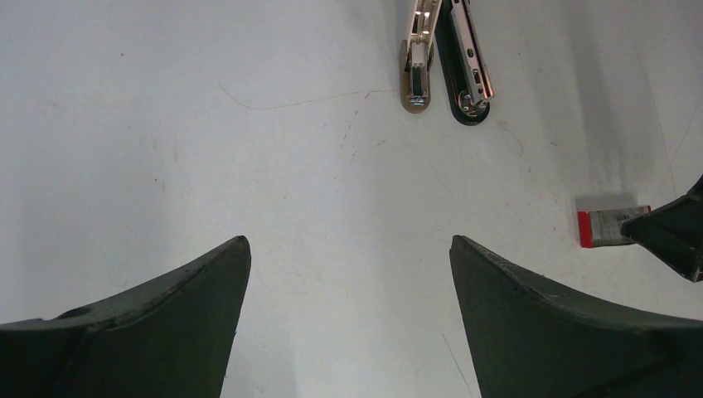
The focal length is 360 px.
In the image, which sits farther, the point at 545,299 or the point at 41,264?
the point at 41,264

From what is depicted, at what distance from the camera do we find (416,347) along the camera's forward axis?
1.086 feet

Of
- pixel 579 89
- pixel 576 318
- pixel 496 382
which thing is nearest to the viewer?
pixel 576 318

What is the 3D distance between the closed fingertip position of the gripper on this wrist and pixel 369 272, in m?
0.190

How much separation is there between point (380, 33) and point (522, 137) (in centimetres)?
17.4

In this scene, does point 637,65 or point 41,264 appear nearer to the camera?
point 41,264

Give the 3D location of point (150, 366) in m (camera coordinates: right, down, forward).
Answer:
(-0.044, 0.036, 0.076)

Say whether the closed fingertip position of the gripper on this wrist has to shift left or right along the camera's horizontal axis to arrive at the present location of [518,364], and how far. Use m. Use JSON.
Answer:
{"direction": "right", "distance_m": 0.043}

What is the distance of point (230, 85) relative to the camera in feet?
1.094

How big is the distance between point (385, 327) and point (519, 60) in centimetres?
29.6

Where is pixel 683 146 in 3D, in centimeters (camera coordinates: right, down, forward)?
(34.2, -5.6, 36.5)

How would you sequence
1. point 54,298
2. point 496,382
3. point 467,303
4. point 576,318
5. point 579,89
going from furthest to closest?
point 579,89
point 54,298
point 467,303
point 496,382
point 576,318

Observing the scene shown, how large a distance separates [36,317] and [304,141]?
0.915 feet

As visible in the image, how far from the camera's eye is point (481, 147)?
0.349m

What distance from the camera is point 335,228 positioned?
1.090 ft

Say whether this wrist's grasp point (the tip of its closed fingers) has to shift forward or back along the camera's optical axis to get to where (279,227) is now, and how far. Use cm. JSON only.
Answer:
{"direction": "forward", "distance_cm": 17.9}

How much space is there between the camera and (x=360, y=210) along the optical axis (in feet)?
1.100

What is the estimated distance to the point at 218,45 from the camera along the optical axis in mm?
335

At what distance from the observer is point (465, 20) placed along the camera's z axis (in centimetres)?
32.8

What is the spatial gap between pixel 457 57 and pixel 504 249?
19.1 cm

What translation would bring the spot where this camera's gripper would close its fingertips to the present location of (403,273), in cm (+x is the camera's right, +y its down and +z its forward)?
(4.9, 5.1, 18.5)

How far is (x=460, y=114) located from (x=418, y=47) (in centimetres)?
7.5

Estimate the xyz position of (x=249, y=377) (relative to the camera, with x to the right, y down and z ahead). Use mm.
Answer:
(-93, 159, 317)

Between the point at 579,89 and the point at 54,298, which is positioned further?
the point at 579,89

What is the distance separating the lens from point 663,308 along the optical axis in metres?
0.353

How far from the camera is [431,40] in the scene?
0.322 metres

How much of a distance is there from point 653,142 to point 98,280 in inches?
21.79
